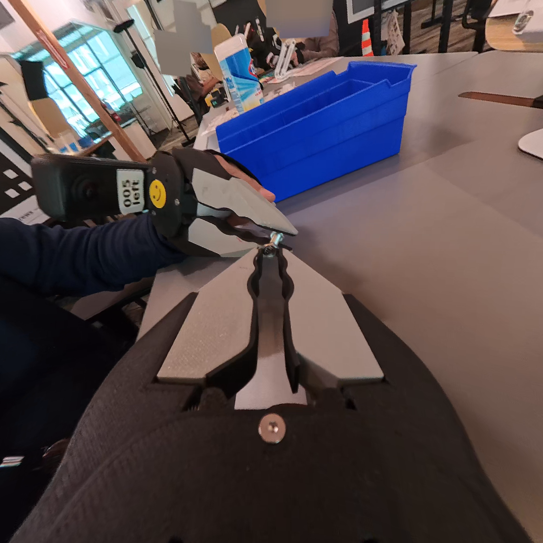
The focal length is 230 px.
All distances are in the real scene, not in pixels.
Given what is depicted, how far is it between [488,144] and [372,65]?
20.3 cm

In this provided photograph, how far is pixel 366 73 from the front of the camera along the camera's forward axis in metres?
0.373

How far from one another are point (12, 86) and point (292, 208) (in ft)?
19.643

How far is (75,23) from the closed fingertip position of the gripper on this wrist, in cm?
672.2

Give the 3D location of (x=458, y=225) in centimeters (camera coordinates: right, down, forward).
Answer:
(18.3, -4.5, 22.3)

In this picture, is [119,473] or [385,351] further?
[385,351]

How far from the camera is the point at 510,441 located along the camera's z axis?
0.121 m

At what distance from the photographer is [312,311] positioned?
86 millimetres

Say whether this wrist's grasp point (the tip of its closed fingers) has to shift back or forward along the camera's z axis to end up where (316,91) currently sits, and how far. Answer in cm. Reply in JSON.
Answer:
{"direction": "forward", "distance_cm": 28.3}

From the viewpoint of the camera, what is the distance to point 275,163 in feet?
1.063

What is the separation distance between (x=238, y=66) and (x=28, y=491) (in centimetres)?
83.5

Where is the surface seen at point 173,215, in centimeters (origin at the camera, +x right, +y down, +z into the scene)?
(-9.1, -5.2, 21.1)

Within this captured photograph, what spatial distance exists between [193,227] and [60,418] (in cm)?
27.2

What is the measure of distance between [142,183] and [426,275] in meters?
0.274

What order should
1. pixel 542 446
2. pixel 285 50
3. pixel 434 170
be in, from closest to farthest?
pixel 542 446
pixel 434 170
pixel 285 50

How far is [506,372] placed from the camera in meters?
0.140

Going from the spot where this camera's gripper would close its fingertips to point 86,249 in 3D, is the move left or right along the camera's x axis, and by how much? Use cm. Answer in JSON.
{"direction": "left", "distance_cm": 28.1}

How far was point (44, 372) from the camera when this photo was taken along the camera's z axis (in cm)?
27.9

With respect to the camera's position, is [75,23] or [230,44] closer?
[230,44]

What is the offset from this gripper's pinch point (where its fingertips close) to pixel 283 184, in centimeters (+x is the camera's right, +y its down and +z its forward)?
(1.9, -12.0, 19.9)

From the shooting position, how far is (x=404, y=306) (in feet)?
0.617

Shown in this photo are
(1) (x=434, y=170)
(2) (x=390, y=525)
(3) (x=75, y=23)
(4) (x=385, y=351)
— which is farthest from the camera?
(3) (x=75, y=23)

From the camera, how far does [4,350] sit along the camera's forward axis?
264mm

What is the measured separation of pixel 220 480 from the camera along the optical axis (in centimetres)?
4.2

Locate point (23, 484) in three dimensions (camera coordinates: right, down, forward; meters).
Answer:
(-0.233, 0.201, 0.215)

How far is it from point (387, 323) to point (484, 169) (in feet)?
0.755

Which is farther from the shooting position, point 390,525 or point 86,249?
point 86,249
